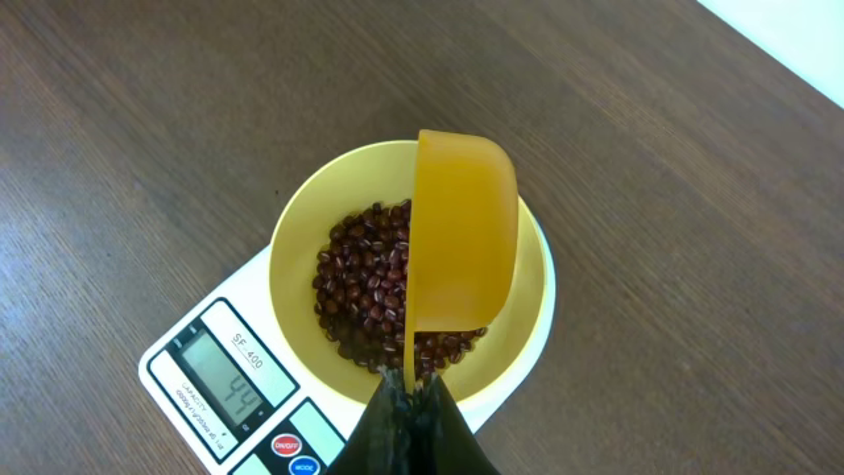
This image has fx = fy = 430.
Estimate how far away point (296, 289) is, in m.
0.197
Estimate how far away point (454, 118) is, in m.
0.307
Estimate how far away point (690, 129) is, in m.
0.316
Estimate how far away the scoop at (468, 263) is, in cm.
12.0
